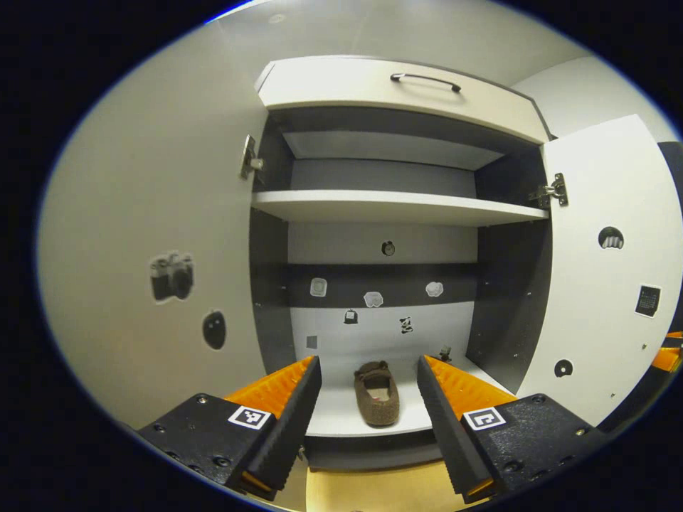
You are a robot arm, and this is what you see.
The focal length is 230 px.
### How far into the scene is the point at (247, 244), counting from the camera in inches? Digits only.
9.7

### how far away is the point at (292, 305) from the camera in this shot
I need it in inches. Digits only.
21.1

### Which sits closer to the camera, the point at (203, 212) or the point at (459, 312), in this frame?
point at (203, 212)

